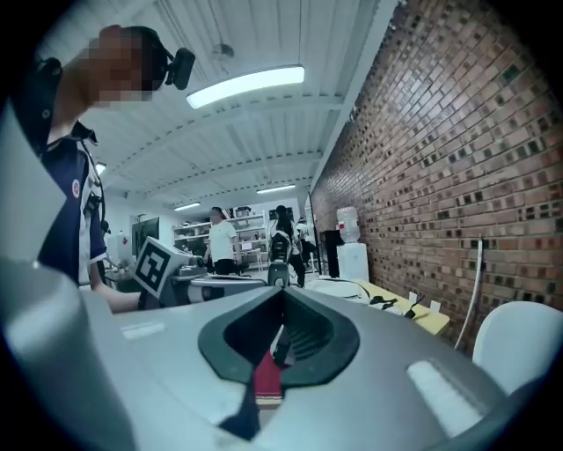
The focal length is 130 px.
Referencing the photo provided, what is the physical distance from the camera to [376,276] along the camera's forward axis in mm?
1353

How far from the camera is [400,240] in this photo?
3.158 ft

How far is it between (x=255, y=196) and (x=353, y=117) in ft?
13.079

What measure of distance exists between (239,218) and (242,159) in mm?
2163

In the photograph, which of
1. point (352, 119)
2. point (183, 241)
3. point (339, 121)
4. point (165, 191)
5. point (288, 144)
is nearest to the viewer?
point (352, 119)

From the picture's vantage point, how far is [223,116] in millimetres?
1503

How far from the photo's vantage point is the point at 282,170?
3842mm

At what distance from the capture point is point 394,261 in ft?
3.457

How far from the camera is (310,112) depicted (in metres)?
1.791

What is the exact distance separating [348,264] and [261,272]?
3209 mm

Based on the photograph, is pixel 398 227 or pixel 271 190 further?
pixel 271 190

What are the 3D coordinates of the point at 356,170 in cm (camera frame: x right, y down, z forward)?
(95.4, -66.3, 155.6)

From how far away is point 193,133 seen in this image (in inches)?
61.08

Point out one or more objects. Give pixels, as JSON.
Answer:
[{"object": "backpack", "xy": [339, 288]}]

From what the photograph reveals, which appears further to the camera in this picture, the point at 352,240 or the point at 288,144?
the point at 288,144

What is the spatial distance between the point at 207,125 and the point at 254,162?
1.598 metres

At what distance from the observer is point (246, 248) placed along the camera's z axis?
4135 millimetres

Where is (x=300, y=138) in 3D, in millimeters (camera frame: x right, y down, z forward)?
(334, -1700, 2475)
